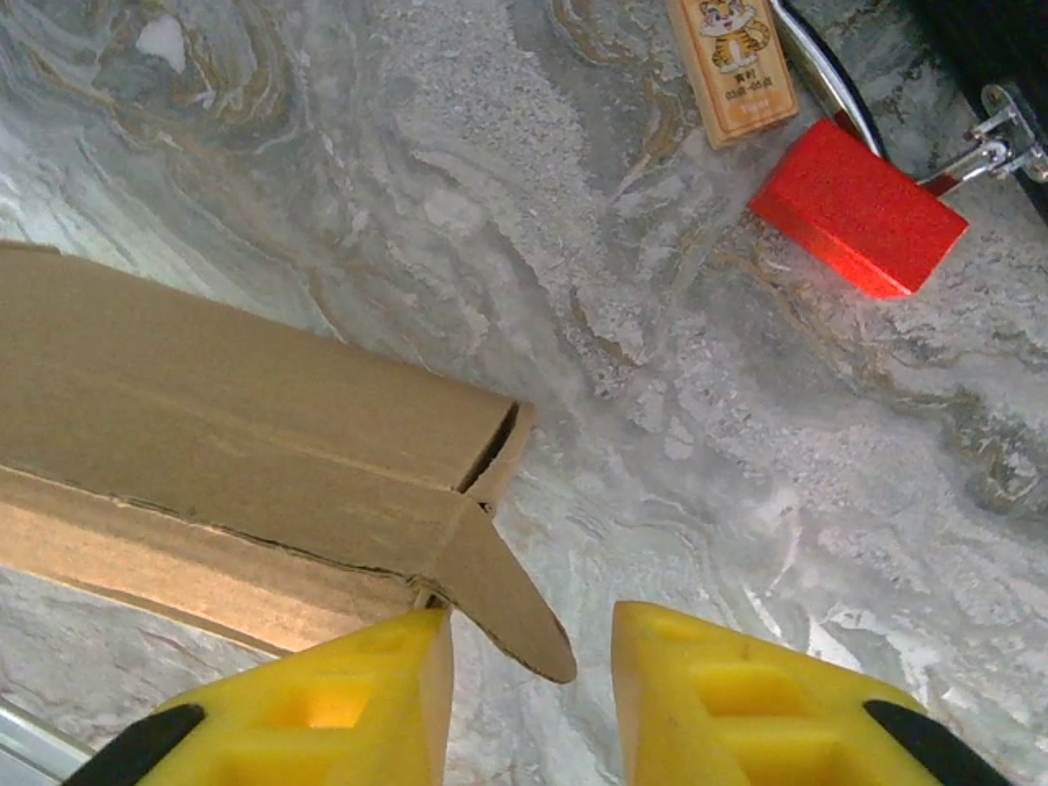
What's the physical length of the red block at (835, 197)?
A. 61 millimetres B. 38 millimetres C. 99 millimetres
A
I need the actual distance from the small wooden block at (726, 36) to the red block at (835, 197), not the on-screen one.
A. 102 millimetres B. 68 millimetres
B
